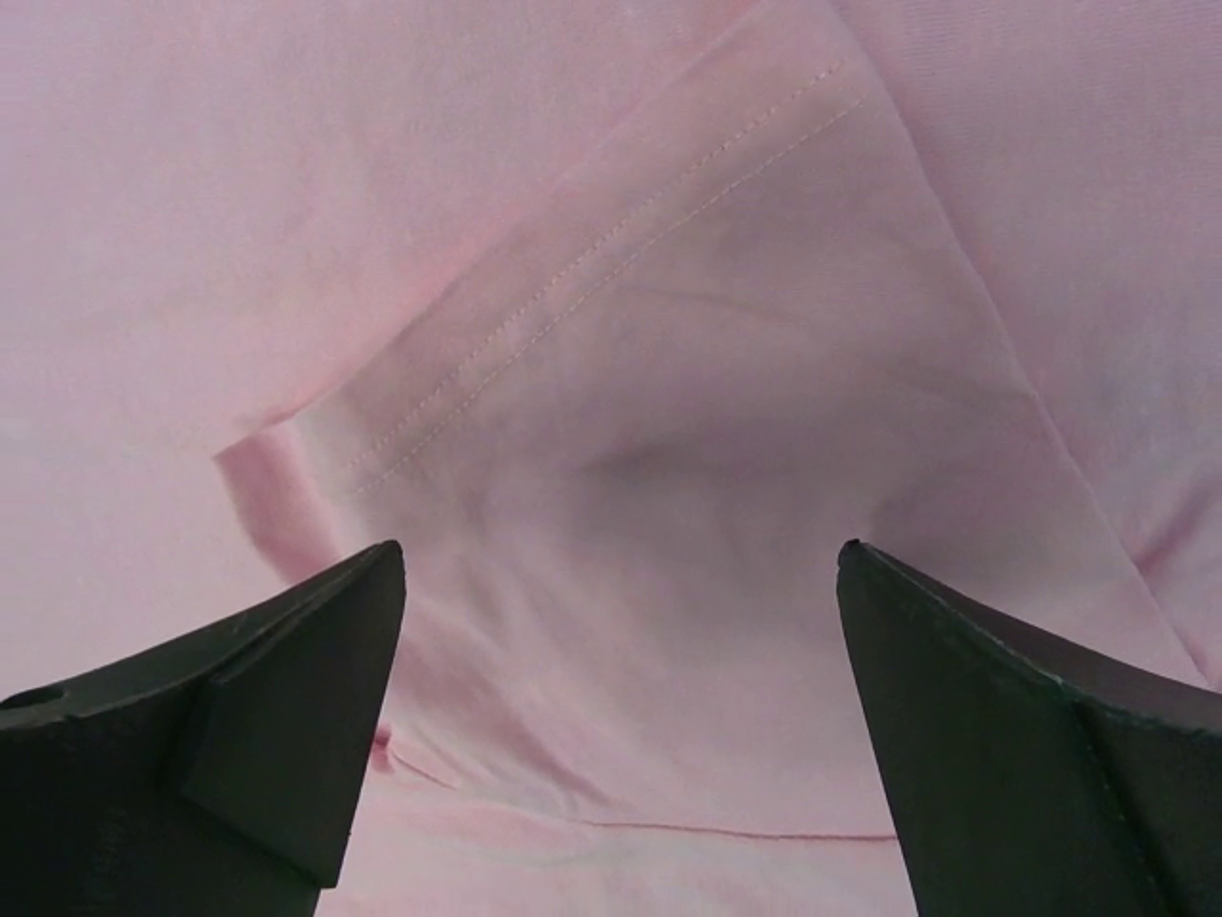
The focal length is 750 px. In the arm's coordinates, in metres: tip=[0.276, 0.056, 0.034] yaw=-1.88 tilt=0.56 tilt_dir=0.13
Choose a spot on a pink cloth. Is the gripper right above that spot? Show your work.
Pink cloth: at (621, 306)
Spot straight below the gripper: (652, 504)
Error right in the picture ≈ -0.007 m
Error up in the picture ≈ 0.045 m
Picture right, in the arm's axes = (cos(yaw), sin(yaw)) = (cos(-1.88), sin(-1.88)) = (-0.304, -0.953)
Picture up, in the arm's axes = (-sin(yaw), cos(yaw)) = (0.953, -0.304)
Move = error right * picture right + error up * picture up = -0.007 * (-0.304, -0.953) + 0.045 * (0.953, -0.304) = (0.045, -0.007) m
Target = tip + move = (0.276, 0.056) + (0.045, -0.007) = (0.321, 0.049) m
Length of the move = sqrt(0.045^2 + (-0.007)^2) = 0.046 m
Lined up (within 0.02 m)? 0.046 >= 0.02, so no
